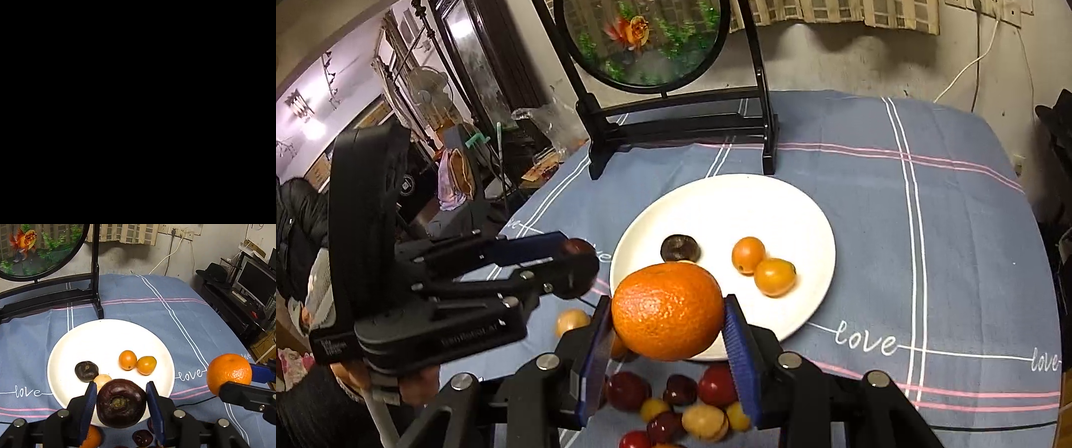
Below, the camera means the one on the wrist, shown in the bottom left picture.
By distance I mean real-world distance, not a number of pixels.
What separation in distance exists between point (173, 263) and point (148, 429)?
4.066ft

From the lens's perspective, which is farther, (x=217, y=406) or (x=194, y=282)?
(x=194, y=282)

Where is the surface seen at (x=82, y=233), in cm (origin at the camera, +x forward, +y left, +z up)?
(30.0, 12.8, 26.0)

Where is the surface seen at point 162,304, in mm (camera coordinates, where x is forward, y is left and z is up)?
(505, -86, 107)

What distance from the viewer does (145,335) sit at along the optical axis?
36.8 cm

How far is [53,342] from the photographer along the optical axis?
1.074 feet

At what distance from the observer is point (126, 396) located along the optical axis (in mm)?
107

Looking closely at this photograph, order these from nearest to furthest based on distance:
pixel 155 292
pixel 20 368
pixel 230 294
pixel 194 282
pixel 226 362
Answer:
pixel 226 362 → pixel 20 368 → pixel 155 292 → pixel 230 294 → pixel 194 282

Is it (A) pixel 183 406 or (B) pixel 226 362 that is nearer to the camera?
(B) pixel 226 362

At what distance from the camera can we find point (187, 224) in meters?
0.931

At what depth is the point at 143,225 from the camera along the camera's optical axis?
77.9cm

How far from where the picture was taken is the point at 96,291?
423 millimetres

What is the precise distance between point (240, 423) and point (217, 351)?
0.700 ft

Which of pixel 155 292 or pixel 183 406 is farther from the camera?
pixel 155 292

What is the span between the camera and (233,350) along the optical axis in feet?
1.372

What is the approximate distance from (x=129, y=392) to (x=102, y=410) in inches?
0.99

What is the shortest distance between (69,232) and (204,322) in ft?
1.585

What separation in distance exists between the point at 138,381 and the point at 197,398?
0.140 metres

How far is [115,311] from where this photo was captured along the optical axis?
1.486 feet

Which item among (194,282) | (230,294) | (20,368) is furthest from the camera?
(194,282)

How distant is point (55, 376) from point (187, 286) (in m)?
0.664

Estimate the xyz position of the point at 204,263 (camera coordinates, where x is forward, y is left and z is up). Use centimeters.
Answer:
(123.8, -65.2, 68.6)

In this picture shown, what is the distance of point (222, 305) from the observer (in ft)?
3.431
